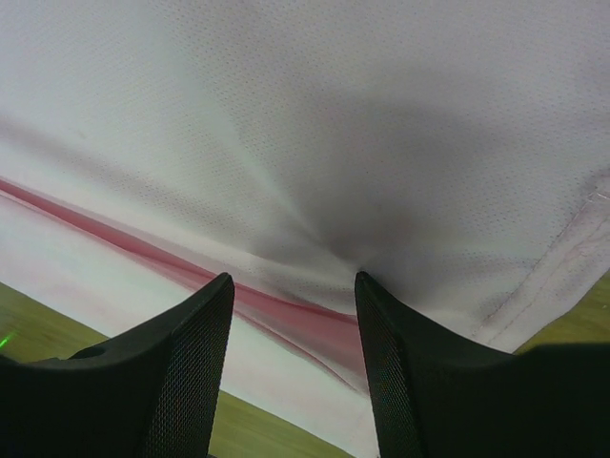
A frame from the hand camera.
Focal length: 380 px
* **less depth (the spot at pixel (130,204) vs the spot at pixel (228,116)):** The spot at pixel (228,116).
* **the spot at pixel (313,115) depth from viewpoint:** 11.4cm.
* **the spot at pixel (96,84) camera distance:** 13.4cm.
